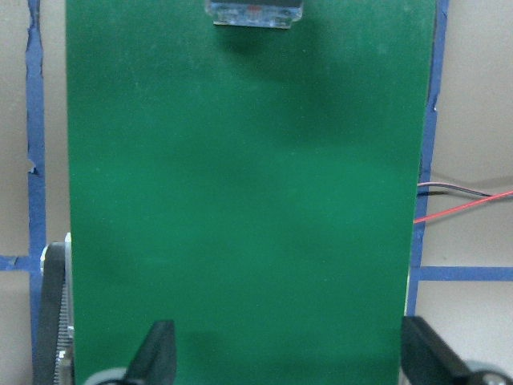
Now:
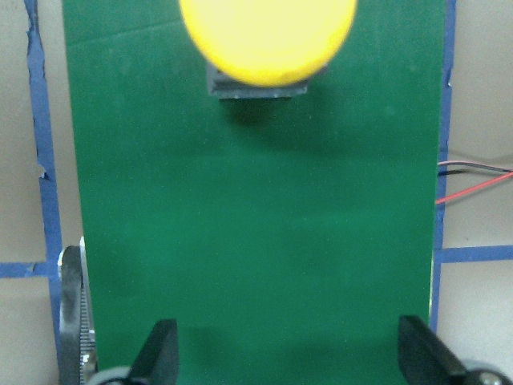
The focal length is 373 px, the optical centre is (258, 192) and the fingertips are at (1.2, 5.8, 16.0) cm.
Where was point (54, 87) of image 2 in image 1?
[50, 85]
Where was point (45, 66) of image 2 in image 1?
[43, 63]
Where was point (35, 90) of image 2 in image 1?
[31, 86]
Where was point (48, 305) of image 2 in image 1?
[27, 300]
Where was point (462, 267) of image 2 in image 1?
[439, 285]
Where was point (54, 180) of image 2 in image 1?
[43, 175]
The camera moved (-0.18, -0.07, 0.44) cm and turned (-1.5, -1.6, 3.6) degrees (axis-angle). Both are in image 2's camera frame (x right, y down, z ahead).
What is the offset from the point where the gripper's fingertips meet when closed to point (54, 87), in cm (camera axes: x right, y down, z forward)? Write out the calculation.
In image 1: (50, 85)
Lens distortion: small
Corrected for the turn = (50, 85) rotated by (1.5, 1.6, -3.6) degrees = (55, 89)
Parallax in y = 89 - 87 = 2 px, too small to triangulate
Depth by eye ≈ 21.5 cm
Right of the camera = (x - centre x) * depth / focal length = (54 - 258) * 21.5 / 373 = -11.8 cm
Down from the camera = (y - centre y) * depth / focal length = (87 - 192) * 21.5 / 373 = -6.1 cm
From the fingertips = (right, down, depth) - fingertips = (-11.8, -6.1, 21.5) - (1.2, 5.8, 16.0) = (-13.0, -11.9, 5.5) cm
Would the fingertips close on that exact spot? no
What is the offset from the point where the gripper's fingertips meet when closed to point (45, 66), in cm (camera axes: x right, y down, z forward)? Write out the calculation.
In image 1: (43, 63)
Lens distortion: small
Corrected for the turn = (43, 63) rotated by (1.5, 1.6, -3.6) degrees = (47, 68)
Parallax in x = 47 - 45 = 2 px, too small to triangulate
Depth by eye ≈ 21.3 cm
Right of the camera = (x - centre x) * depth / focal length = (45 - 258) * 21.3 / 373 = -12.2 cm
Down from the camera = (y - centre y) * depth / focal length = (66 - 192) * 21.3 / 373 = -7.2 cm
From the fingertips = (right, down, depth) - fingertips = (-12.2, -7.2, 21.3) - (1.2, 5.8, 16.0) = (-13.4, -13.0, 5.3) cm
Would the fingertips close on that exact spot? no
